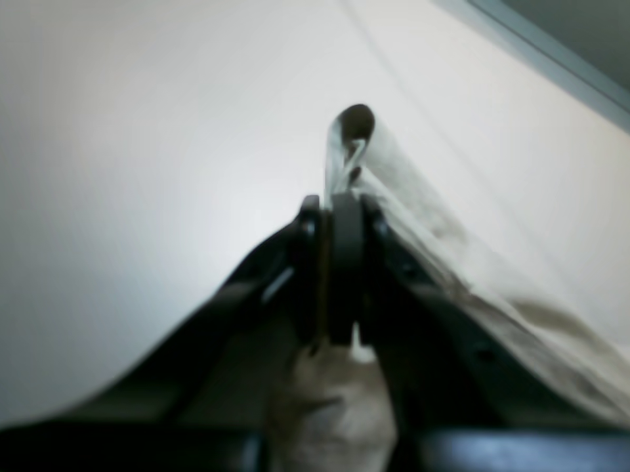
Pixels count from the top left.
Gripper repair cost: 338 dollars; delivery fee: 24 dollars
Prompt: Please report the distance between the lens and pixel (142, 115). Give it in cm. No need to be exact.
Response: 27 cm

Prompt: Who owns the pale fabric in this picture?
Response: Can't tell from the photo

Prompt: Depth reading at pixel (184, 130), in cm? No need to be exact.
Response: 28 cm

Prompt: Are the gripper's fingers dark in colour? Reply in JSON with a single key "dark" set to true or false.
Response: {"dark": true}

Prompt: distance camera the white table at (67, 163)
Give it in cm. No need to be exact.
Response: 24 cm

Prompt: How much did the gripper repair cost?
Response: 338 dollars

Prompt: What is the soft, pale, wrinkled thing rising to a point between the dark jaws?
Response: A piece of cloth

